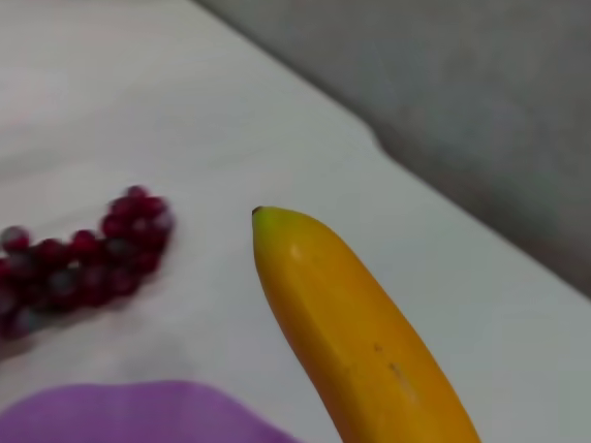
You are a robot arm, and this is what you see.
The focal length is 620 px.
Now determine: pixel column 180, row 48 or pixel column 517, row 420, which is farther from the camera?
=> pixel column 180, row 48
Now determine: pixel column 273, row 416 or pixel column 387, row 159, which is farther from the camera?
=> pixel column 387, row 159
Now determine: pixel column 403, row 73 or pixel column 110, row 422, which is farther from the camera?
=> pixel column 403, row 73
Find the distance between pixel column 387, row 159 and pixel column 403, row 73.
=> about 8.4 cm
Taking depth into account, what's the distance between pixel column 517, row 420 and pixel column 499, row 120?
=> about 25.9 cm
distance camera pixel column 499, row 120
=> about 54.2 cm
